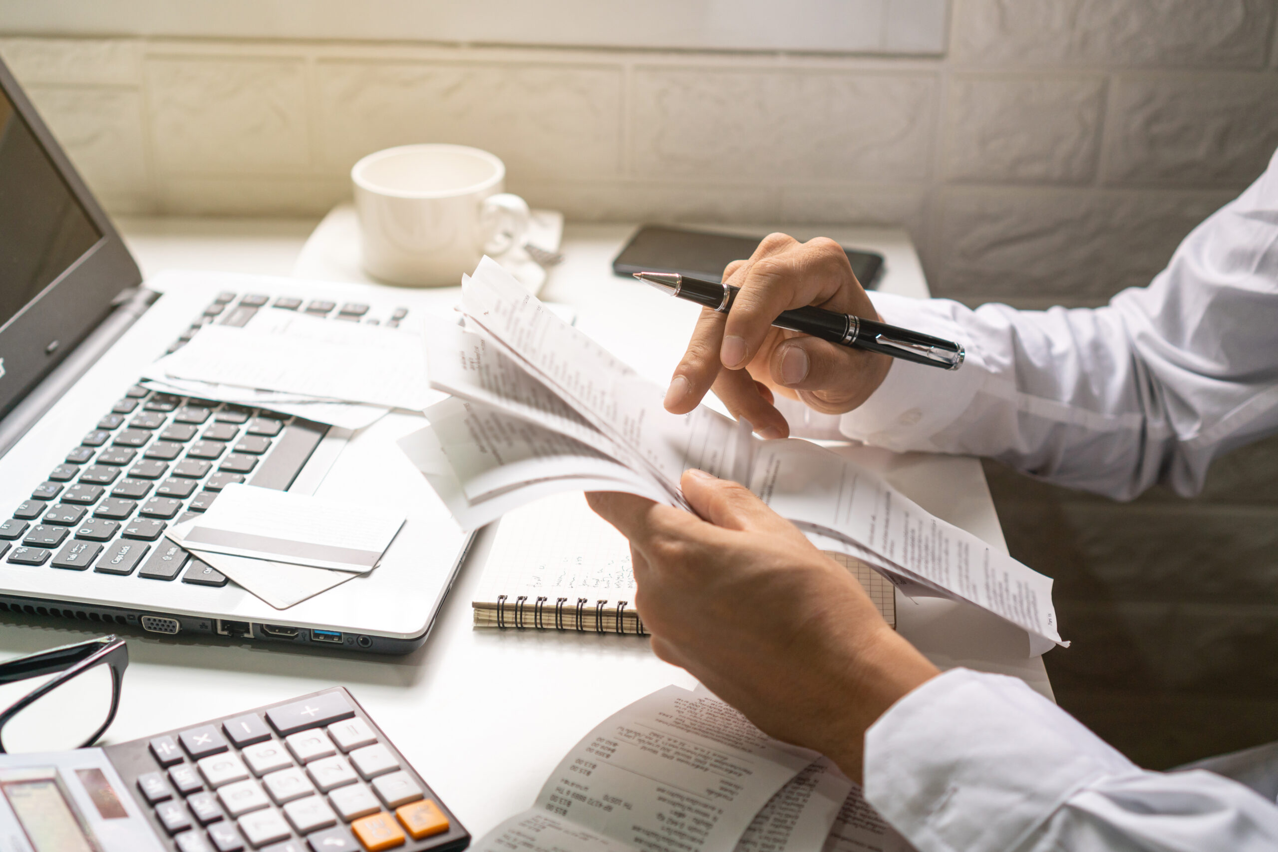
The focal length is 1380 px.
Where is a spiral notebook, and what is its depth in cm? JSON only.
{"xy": [582, 572], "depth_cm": 56.7}
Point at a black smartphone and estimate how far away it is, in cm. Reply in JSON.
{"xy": [710, 253], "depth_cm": 82.6}
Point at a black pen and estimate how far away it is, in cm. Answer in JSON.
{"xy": [818, 323], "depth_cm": 60.3}
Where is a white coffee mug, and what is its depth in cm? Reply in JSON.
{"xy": [434, 212], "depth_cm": 76.5}
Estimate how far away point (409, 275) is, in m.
0.789
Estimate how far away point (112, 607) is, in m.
0.533
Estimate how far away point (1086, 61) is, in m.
0.852
